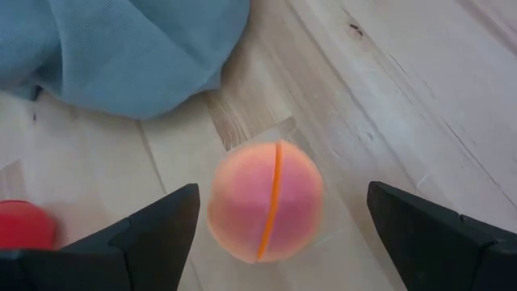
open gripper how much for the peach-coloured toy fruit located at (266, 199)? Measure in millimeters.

Somewhere near 47 mm.

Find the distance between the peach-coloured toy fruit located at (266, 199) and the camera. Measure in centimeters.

Roughly 10.1 cm from the viewpoint.

